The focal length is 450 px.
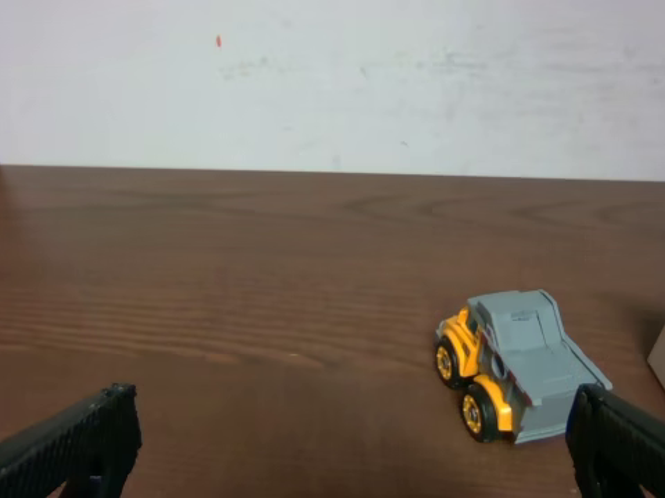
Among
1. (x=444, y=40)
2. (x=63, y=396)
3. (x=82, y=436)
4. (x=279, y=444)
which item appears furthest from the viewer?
(x=444, y=40)

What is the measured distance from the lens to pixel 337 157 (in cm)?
61.3

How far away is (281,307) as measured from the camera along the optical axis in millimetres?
383

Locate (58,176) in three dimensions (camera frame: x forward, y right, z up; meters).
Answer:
(0.642, -0.385, 0.102)

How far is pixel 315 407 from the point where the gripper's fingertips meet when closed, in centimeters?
21.4

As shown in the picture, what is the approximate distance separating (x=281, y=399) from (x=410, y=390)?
0.287 feet

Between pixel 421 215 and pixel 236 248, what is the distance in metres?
0.210

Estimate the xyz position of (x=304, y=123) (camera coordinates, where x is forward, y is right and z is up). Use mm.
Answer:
(594, -37, 165)

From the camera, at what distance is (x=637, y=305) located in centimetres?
37.2

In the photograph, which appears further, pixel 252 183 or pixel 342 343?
pixel 252 183

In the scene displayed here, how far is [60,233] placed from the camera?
50.4 cm

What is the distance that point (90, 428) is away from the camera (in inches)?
3.21

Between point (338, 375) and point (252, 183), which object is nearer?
point (338, 375)

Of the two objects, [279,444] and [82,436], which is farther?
[279,444]

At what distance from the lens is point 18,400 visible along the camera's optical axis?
1.012 ft

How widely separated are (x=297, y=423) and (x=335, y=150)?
1.326ft

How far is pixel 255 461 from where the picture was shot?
266mm

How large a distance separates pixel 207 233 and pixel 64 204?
21.1cm

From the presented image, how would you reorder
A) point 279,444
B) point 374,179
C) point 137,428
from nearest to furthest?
point 137,428 < point 279,444 < point 374,179

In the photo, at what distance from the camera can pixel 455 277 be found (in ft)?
1.349

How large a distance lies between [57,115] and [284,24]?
0.349 meters

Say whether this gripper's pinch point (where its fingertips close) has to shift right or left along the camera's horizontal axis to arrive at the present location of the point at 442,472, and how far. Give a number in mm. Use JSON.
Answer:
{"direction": "right", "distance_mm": 61}

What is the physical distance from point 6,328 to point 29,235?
164mm

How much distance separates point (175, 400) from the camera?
12.02 inches

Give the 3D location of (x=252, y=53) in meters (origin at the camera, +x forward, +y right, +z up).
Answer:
(0.555, -0.098, 0.241)

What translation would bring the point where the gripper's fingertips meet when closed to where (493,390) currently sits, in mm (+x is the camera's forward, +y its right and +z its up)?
(158, 90, -47)

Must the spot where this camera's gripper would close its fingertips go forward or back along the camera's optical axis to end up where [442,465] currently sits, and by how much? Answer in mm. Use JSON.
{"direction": "forward", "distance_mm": 164}
